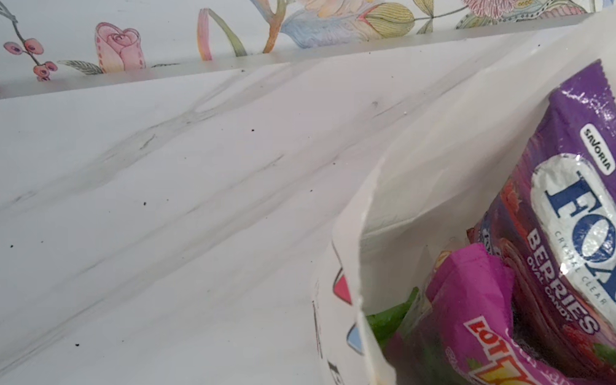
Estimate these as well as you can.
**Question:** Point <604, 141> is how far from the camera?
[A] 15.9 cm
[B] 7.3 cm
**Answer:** A

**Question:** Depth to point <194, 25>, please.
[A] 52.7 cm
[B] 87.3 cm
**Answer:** A

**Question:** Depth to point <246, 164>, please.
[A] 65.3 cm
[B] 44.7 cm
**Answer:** B

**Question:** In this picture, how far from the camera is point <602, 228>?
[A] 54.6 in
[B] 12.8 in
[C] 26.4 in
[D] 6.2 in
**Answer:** D

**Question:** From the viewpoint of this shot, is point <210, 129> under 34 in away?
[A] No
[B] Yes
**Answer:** B

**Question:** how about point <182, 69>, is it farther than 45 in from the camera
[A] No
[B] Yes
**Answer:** A

